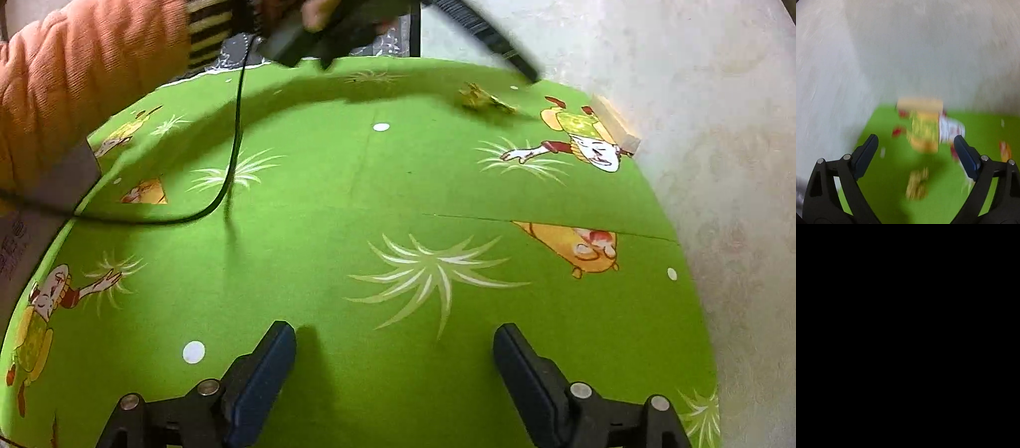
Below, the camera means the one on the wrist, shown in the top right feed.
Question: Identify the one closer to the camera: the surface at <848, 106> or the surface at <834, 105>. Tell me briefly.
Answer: Looks like the surface at <834, 105>.

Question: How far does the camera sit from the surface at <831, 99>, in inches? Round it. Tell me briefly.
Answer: Looks like 7 inches.

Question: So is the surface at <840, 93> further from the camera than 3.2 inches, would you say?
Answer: yes

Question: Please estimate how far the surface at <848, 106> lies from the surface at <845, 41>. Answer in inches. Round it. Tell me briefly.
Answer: About 6 inches, straight-line.

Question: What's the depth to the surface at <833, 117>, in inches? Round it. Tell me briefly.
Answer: It's roughly 7 inches from the lens.

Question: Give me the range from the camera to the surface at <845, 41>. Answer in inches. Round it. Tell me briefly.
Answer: 6 inches from the camera.

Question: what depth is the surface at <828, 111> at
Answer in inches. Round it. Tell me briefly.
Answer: Its depth is about 7 inches.

